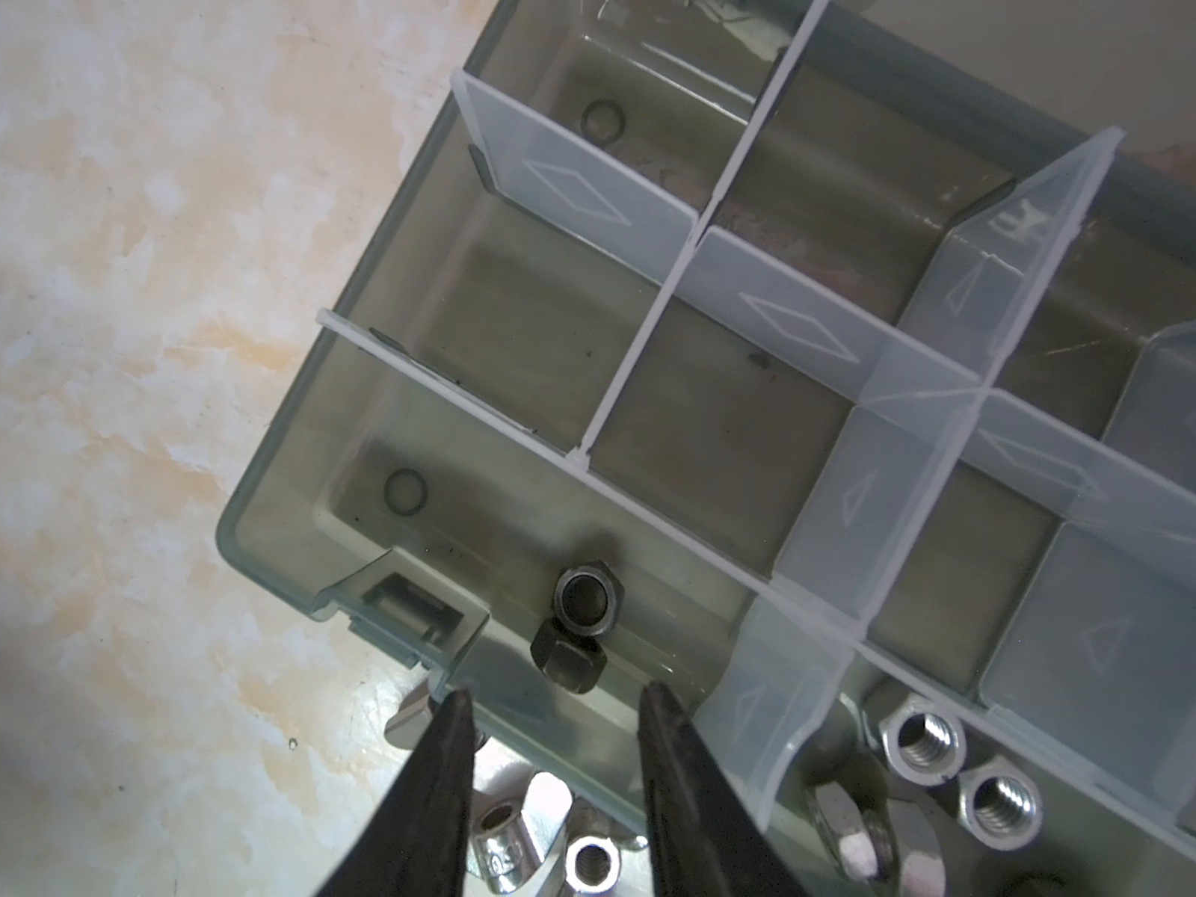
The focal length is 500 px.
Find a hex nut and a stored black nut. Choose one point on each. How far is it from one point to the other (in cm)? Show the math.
Hex nut: pixel (587, 596), depth ≈ 16.4 cm
Stored black nut: pixel (568, 655), depth ≈ 15.4 cm
Gap across the image ≈ 1.5 cm
Depth gap = 16.4 - 15.4 = 1.0 cm
Distance = sqrt(gap across the image^2 + depth gap^2) = sqrt(1.5^2 + 1.0^2) = 1.8 cm
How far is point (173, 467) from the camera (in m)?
0.186
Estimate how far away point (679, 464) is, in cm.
17.3
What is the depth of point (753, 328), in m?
0.161
